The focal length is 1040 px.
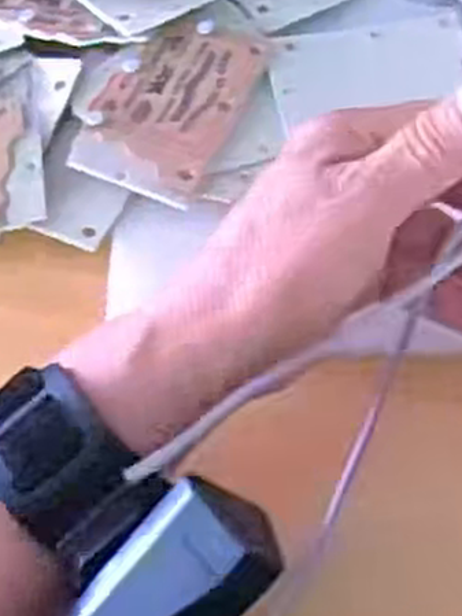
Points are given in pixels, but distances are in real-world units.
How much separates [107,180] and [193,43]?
71 millimetres

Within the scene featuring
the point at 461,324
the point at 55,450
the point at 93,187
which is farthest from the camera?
the point at 93,187

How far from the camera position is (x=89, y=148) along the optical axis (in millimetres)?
398

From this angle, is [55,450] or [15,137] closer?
[55,450]

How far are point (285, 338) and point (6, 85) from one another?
0.18 meters

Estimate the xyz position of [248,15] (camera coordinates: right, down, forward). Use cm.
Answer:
(0.7, -12.2, 43.2)

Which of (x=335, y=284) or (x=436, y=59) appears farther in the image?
(x=436, y=59)

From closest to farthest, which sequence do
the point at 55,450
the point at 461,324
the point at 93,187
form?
the point at 55,450, the point at 461,324, the point at 93,187

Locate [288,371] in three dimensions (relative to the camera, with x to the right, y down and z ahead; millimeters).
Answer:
(17, 18, 304)

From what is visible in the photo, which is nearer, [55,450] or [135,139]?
[55,450]

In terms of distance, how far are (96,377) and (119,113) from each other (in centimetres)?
14.8

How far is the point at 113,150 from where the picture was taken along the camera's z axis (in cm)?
39.8

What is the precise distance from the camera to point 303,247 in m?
0.29

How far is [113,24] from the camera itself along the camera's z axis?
0.42 m

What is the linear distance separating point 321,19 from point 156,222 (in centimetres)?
11.9

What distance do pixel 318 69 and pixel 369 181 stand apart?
0.466ft

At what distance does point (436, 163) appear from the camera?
0.29 m

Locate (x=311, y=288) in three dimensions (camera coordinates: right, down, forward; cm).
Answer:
(2.3, -0.5, 29.4)

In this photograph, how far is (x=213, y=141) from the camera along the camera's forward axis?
0.40 metres

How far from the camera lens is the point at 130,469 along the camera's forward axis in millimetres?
291

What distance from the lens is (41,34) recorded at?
0.43 m

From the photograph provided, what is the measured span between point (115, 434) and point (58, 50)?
0.652 ft

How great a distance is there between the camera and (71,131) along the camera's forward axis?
0.41 meters
